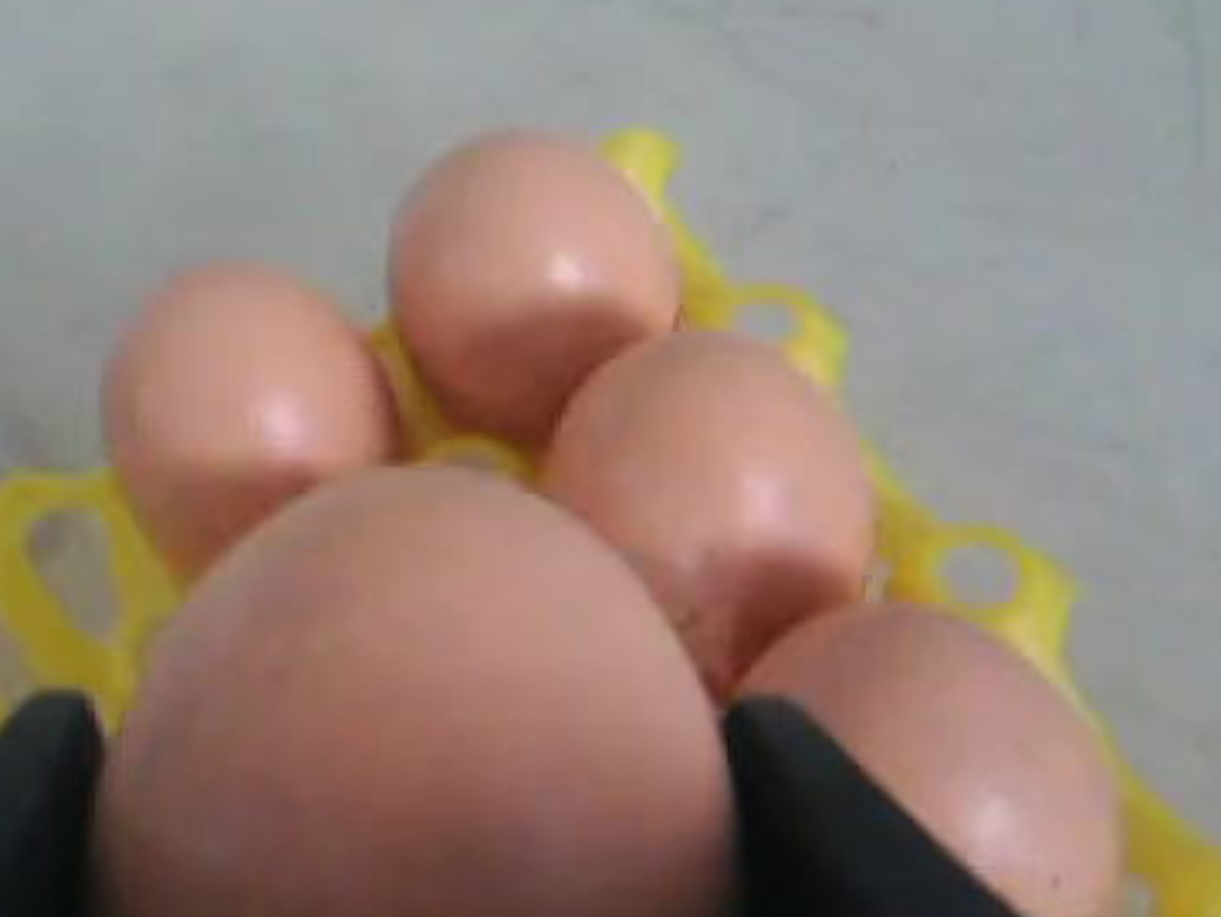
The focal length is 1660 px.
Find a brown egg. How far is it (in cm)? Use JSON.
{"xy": [414, 837], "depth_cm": 8.6}
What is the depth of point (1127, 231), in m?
0.275
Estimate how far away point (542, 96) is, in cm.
33.2
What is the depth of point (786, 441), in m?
0.195
